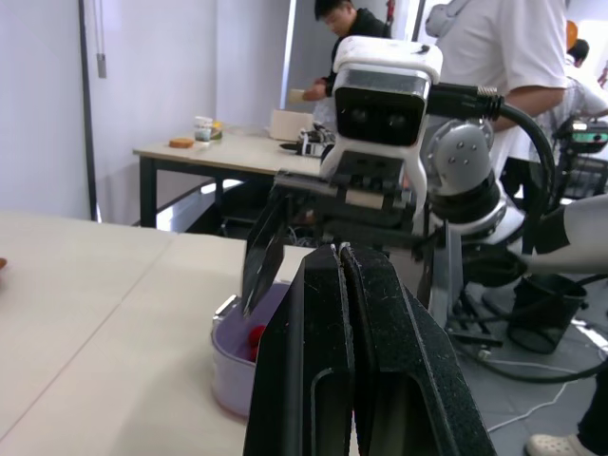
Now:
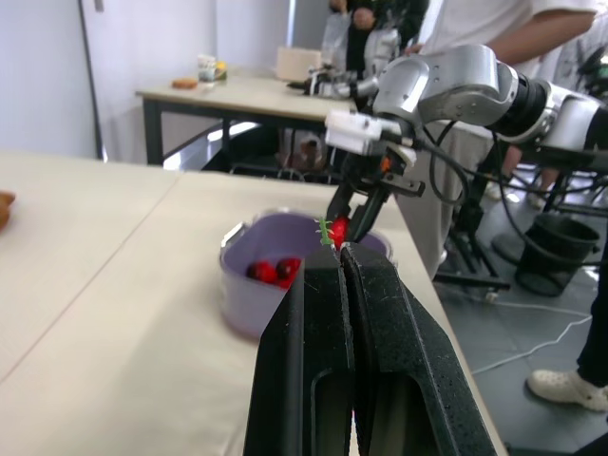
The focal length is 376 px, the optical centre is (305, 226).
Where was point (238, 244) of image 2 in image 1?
[230, 318]
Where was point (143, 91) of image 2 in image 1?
[141, 150]
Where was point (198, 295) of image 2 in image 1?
[188, 370]
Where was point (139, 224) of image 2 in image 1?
[130, 291]
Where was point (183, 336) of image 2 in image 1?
[172, 417]
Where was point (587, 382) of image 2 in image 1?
[588, 449]
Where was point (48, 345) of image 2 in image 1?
[28, 429]
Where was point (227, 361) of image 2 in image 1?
[216, 445]
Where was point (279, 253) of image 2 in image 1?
hidden
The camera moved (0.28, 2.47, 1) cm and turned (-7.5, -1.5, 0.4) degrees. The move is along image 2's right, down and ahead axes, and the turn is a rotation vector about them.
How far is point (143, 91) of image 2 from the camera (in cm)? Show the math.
Same point in image 1: (141, 150)
Lens distortion: small
Without the rotation = (141, 150) rotated by (7.5, 1.5, -0.4) degrees = (146, 99)
Parallax in y = 99 - 91 = 8 px, too small to triangulate
Depth by eye ~ 116.7 cm
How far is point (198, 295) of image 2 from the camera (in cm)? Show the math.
Same point in image 1: (188, 370)
Lens distortion: small
Without the rotation = (188, 370) rotated by (7.5, 1.5, -0.4) degrees = (204, 316)
Parallax in y = 316 - 295 = 21 px
Pixels from centre = 316 - 226 = 90 px
Depth = (focal length * move down - pixels from centre * move ahead) / parallax = (376 * 2.47 - 90 * 1) / 21 = (928.72 - 90) / 21 = 838.72 / 21 = 39.9 cm
